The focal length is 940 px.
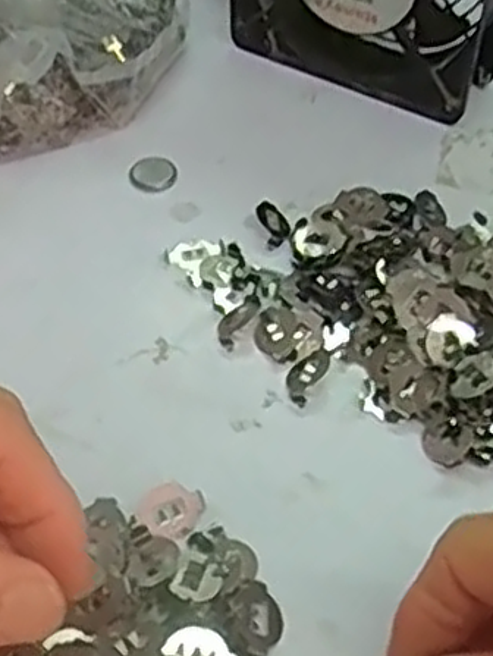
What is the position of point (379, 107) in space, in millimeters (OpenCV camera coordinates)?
(59, -98, 422)

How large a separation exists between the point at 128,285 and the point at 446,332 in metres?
0.116

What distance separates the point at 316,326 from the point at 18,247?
119 mm

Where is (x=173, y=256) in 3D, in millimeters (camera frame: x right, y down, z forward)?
(-27, -27, 354)

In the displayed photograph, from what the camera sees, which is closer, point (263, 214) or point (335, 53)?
point (263, 214)

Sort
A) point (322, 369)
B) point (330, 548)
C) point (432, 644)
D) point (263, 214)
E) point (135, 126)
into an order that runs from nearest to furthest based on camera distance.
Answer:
point (432, 644) → point (330, 548) → point (322, 369) → point (263, 214) → point (135, 126)

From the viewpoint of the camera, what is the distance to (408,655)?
0.741ft

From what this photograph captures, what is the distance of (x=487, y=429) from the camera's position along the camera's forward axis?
29.7cm

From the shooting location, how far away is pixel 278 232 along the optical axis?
0.361 metres

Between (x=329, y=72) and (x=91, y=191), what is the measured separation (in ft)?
0.430

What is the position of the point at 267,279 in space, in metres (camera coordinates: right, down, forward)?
(0.008, -0.018, 0.348)

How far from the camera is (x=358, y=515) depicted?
0.287 m

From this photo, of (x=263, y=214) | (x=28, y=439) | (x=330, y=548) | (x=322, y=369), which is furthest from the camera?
(x=263, y=214)

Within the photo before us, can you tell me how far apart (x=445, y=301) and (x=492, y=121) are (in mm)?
126

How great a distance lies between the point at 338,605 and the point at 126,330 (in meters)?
0.122

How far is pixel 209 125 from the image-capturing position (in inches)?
16.22

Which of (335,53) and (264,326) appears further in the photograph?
(335,53)

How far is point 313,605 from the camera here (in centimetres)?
26.6

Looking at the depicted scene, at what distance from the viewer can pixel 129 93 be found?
0.401 m

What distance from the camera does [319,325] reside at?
33.0 centimetres

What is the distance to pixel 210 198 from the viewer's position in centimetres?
38.1

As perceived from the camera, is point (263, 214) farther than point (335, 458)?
Yes

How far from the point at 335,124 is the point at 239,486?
7.50 inches
